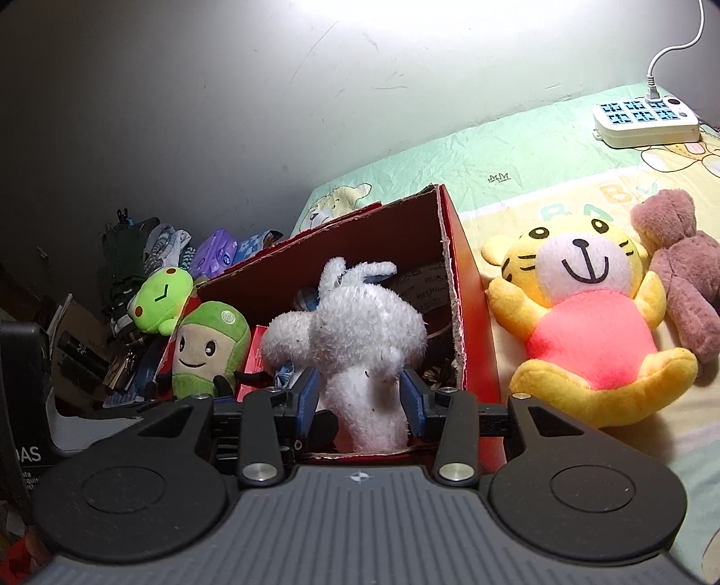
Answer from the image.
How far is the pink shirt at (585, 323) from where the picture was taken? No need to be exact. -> About 175 mm
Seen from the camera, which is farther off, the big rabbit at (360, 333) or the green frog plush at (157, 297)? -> The green frog plush
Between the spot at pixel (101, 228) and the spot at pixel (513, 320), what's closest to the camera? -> The spot at pixel (513, 320)
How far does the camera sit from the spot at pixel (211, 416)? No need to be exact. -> About 81 mm
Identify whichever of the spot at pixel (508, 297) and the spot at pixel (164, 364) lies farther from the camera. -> The spot at pixel (164, 364)
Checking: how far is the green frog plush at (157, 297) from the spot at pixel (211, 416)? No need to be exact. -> About 523 mm
